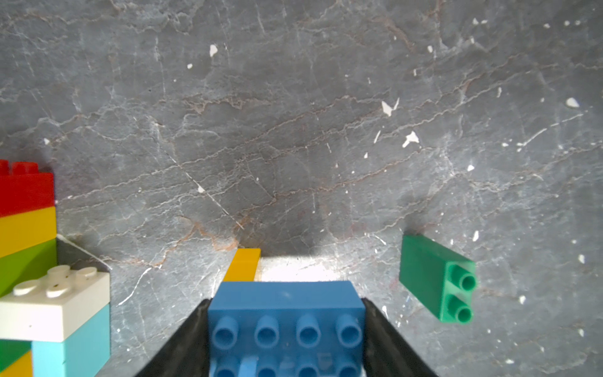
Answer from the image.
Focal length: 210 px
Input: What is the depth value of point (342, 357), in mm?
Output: about 84 mm
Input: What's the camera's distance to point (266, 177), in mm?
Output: about 133 mm
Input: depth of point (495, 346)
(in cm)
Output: about 15.8 cm
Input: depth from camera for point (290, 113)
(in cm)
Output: about 13.0 cm
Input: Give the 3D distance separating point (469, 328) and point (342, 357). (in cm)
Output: about 13.6 cm
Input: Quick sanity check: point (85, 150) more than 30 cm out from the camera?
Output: no
